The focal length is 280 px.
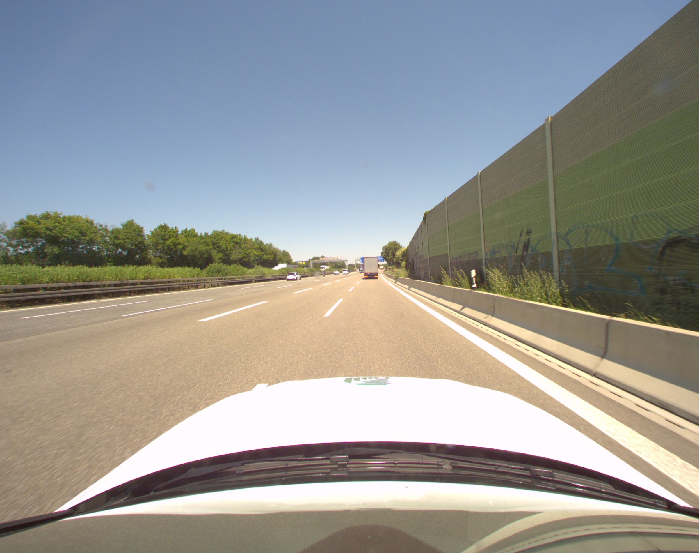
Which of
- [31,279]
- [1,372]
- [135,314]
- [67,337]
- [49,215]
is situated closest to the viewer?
[1,372]

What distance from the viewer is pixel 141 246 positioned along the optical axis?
50971 millimetres

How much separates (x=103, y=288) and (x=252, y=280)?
22.4 meters

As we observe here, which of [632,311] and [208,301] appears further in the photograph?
[208,301]

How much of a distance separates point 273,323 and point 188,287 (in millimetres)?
23721

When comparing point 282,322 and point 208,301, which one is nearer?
point 282,322

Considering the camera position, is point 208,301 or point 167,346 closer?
point 167,346

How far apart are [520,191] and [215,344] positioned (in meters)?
9.60

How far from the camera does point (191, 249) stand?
63.6 m

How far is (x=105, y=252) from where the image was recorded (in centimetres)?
4925

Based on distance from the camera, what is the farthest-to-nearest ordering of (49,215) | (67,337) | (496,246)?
1. (49,215)
2. (496,246)
3. (67,337)

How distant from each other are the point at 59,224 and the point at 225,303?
40.2 meters

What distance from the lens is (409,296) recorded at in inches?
655

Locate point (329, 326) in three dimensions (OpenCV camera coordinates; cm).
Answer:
(-54, 139, 795)

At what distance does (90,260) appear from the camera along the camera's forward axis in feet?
146

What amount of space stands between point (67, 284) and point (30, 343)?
13541mm

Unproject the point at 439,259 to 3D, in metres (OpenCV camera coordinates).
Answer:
(5.55, -1.02, 16.93)

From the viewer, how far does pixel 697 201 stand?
4.02 metres

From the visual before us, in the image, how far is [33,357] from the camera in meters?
6.04

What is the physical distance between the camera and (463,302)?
9.69 meters

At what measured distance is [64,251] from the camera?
4042cm

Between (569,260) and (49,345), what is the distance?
1261 centimetres

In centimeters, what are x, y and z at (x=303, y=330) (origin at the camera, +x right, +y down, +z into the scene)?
(-118, 141, 759)
